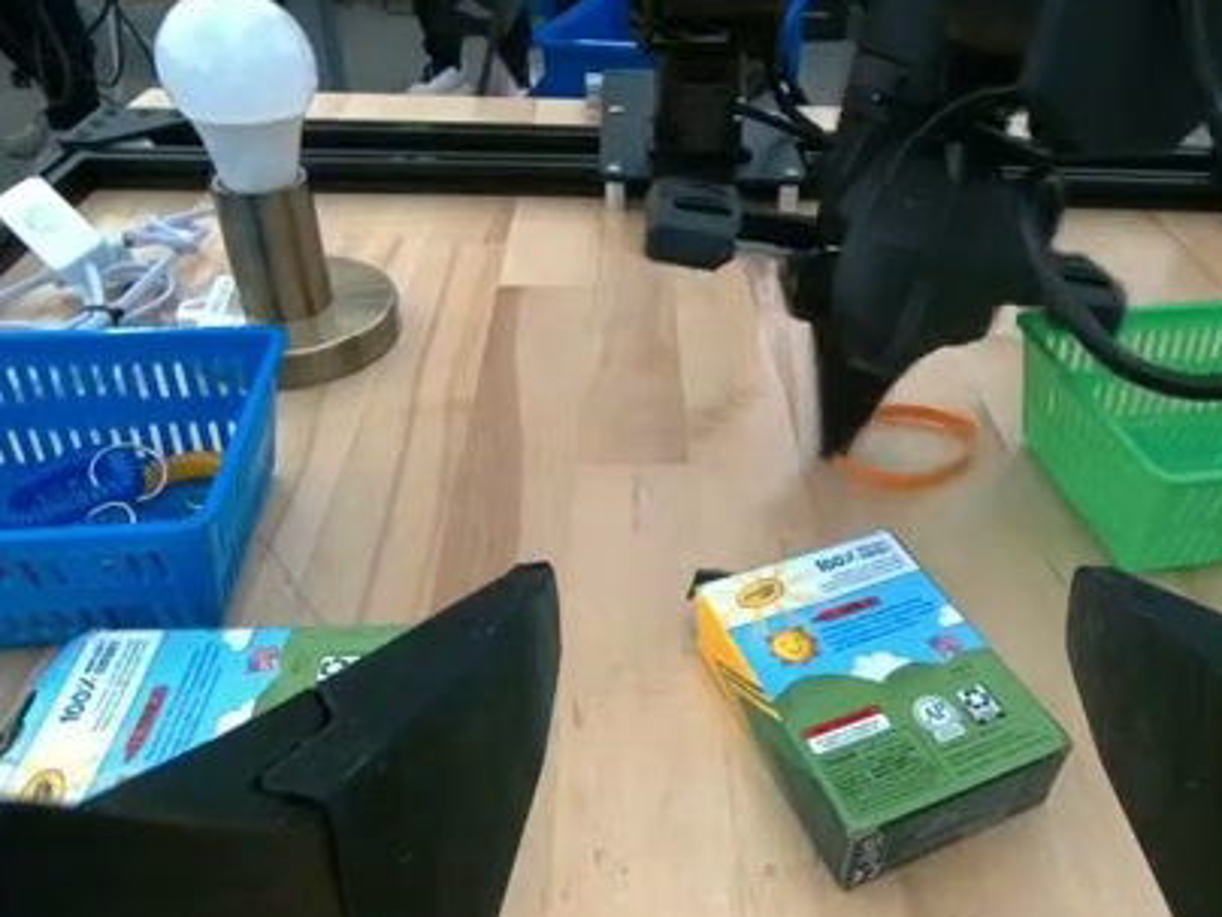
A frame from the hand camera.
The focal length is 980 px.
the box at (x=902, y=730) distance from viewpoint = 27 centimeters
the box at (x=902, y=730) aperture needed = 7 centimeters
